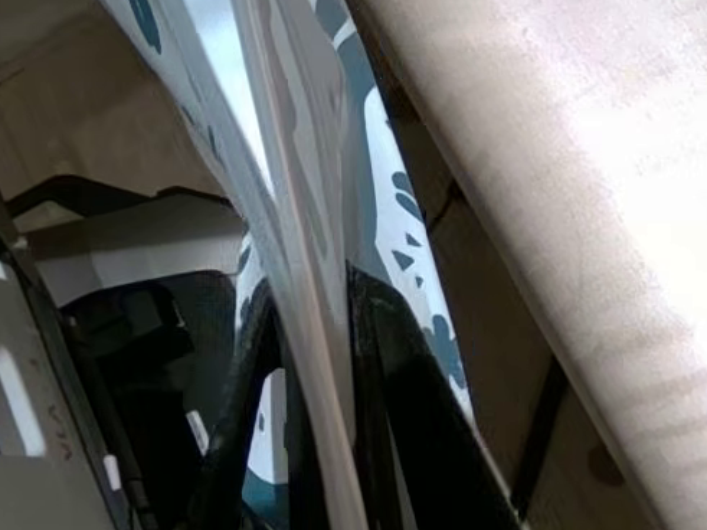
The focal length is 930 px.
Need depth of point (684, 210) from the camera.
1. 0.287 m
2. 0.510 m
1. 0.287 m
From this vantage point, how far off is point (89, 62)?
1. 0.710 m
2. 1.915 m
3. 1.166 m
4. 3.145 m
3. 1.166 m
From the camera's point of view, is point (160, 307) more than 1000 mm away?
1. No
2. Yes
1. No
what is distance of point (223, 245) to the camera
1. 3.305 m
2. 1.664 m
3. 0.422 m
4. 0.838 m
4. 0.838 m
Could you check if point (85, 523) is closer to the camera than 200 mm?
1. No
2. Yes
1. No
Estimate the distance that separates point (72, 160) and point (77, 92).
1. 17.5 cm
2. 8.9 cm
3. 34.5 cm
2. 8.9 cm
